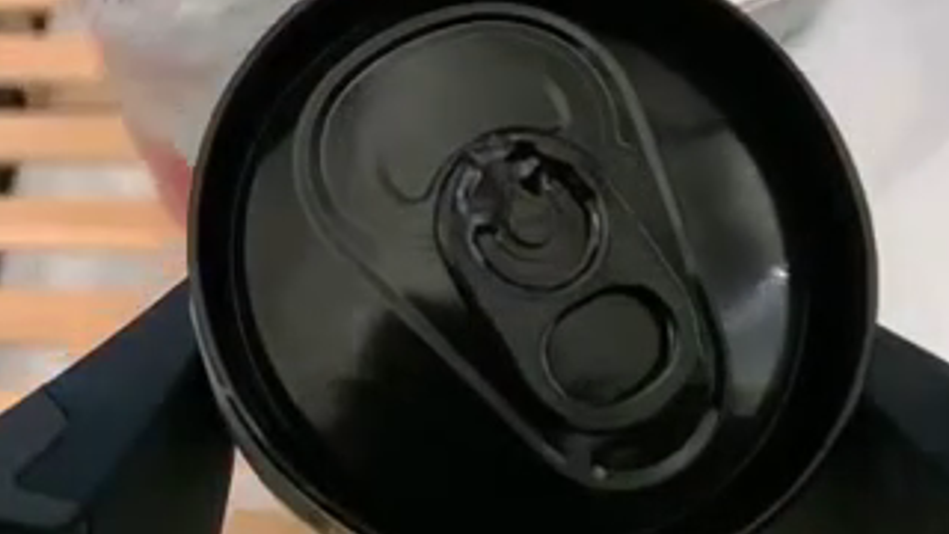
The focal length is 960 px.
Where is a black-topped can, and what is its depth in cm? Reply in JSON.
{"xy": [532, 295], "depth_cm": 7.4}
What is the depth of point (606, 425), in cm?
7.2
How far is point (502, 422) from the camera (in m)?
0.07
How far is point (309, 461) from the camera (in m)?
0.07
